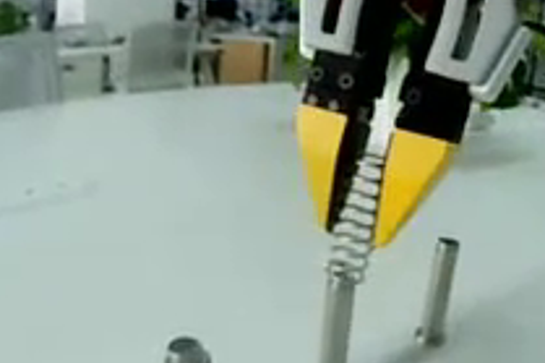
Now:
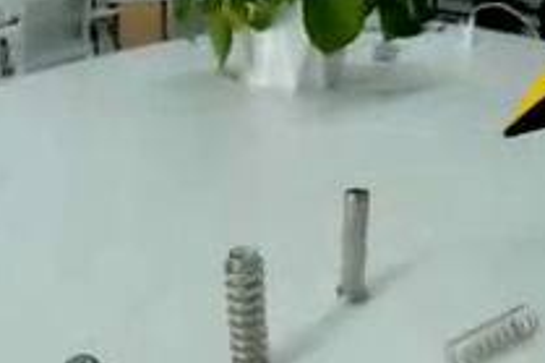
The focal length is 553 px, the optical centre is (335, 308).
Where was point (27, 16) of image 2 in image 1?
[132, 39]
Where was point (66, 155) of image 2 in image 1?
[166, 173]
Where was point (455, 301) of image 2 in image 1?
[524, 356]
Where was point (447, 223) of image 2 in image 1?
[524, 286]
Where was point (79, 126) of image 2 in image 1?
[180, 149]
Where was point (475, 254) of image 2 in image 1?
out of view
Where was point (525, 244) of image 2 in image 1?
out of view
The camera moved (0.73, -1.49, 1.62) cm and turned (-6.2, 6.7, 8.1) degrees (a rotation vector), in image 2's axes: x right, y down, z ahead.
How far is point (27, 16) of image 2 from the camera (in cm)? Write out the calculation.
Same point in image 1: (132, 39)
Lens distortion: too large to triangulate
Depth by eye ≈ 235.7 cm
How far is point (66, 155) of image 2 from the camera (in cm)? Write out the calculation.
Same point in image 1: (166, 173)
Lens distortion: too large to triangulate
Depth by eye ≈ 48.4 cm
